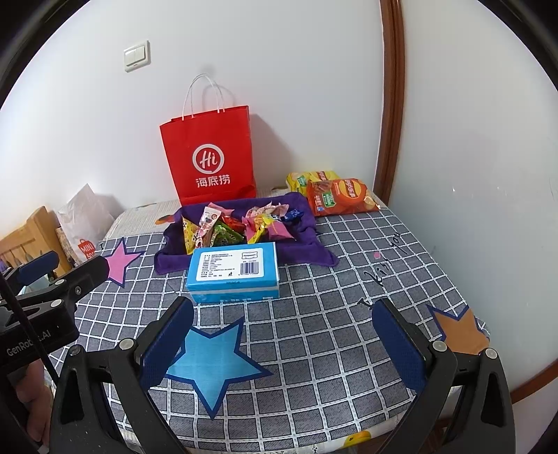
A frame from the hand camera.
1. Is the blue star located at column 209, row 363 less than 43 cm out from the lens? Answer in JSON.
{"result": true}
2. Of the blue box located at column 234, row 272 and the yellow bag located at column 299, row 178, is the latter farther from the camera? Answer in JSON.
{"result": true}
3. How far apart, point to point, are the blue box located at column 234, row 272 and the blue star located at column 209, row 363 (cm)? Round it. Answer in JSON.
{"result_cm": 15}
